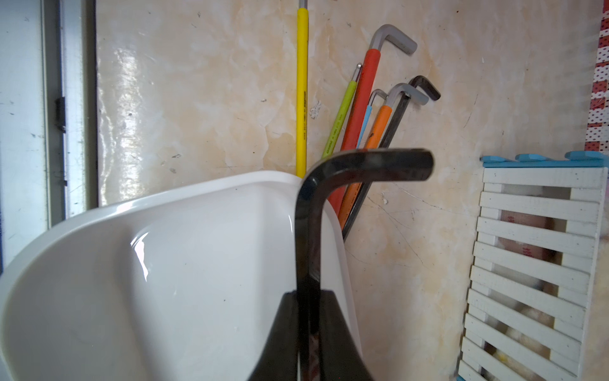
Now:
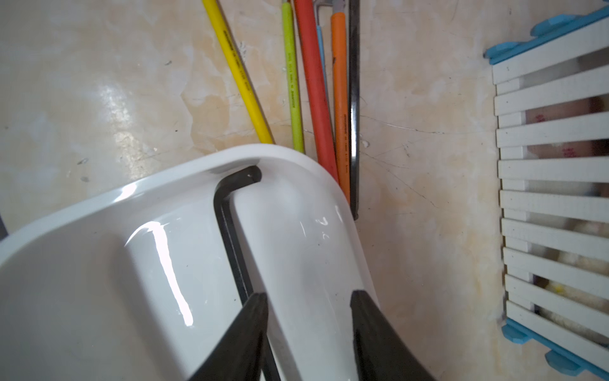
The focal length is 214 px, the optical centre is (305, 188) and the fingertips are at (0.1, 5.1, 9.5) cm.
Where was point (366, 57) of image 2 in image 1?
[401, 136]
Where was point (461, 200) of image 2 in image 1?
[442, 265]
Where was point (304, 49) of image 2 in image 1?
[351, 118]
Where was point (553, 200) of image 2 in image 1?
[510, 285]
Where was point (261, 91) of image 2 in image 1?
[322, 140]
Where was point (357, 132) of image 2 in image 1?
[381, 190]
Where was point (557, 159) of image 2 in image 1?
[517, 254]
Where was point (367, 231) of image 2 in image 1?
[370, 272]
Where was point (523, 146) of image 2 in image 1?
[496, 236]
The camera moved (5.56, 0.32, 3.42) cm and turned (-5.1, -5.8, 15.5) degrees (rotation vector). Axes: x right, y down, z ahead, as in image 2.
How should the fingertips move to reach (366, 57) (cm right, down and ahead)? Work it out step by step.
Same point in image 1: (401, 136)
Lens distortion: small
With the camera's turn undone = (401, 136) rotated by (5.1, 5.8, -15.5) degrees = (410, 83)
Shift in x = 410 - 366 = 44 px
Pixels from centre = 410 - 305 = 105 px
Depth = (focal length · move right - pixels from centre · move ahead) / shift = (214 · 5.56 - 105 · 3.42) / 44 = (1189.84 - 359.1) / 44 = 830.74 / 44 = 18.9 cm
Right of the camera ≈ 5.4 cm
Down from the camera ≈ -10.8 cm
From the fingertips = (right, down, depth) - fingertips = (5.4, -10.8, 18.9) - (0.1, 5.1, 9.5) = (5.3, -15.9, 9.4) cm
Is that point where the fingertips would close? no
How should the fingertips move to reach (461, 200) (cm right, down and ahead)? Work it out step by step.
Same point in image 1: (442, 265)
Lens distortion: small
With the camera's turn undone = (442, 265) rotated by (5.1, 5.8, -15.5) degrees = (486, 205)
Shift in x = 486 - 461 = 25 px
Pixels from centre = 486 - 305 = 181 px
Depth = (focal length · move right - pixels from centre · move ahead) / shift = (214 · 5.56 - 181 · 3.42) / 25 = (1189.84 - 619.02) / 25 = 570.82 / 25 = 22.8 cm
Right of the camera = (x - centre x) · depth / focal length = (461 - 305) · 22.8 / 214 = 16.6 cm
Down from the camera = (y - centre y) · depth / focal length = (200 - 188) · 22.8 / 214 = 1.3 cm
From the fingertips = (right, down, depth) - fingertips = (16.6, 1.3, 22.8) - (0.1, 5.1, 9.5) = (16.5, -3.8, 13.3) cm
Is that point where the fingertips would close? no
